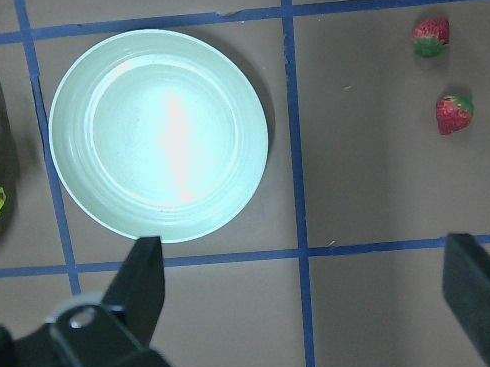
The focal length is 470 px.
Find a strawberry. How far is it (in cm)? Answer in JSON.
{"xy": [431, 35], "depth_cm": 39.2}
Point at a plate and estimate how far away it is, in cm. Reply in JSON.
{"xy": [159, 127], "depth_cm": 43.7}
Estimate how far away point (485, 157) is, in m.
0.45
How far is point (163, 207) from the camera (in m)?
0.45
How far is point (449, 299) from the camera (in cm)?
14.1
